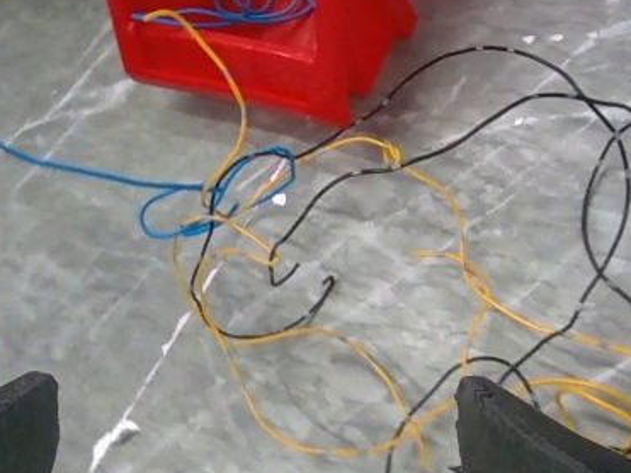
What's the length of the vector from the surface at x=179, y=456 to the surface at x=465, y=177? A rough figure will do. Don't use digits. One hundred sixty-eight millimetres
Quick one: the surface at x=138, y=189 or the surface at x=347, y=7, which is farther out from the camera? The surface at x=138, y=189
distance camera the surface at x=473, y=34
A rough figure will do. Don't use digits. Three hundred nineteen millimetres
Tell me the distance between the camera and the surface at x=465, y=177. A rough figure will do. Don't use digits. Three hundred millimetres
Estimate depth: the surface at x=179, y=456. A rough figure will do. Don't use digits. Three hundred twelve millimetres
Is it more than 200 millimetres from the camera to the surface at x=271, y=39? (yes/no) Yes
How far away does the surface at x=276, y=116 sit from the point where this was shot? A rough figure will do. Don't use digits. Three hundred forty-seven millimetres
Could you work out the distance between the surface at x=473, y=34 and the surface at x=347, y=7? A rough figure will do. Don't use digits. Sixty-nine millimetres
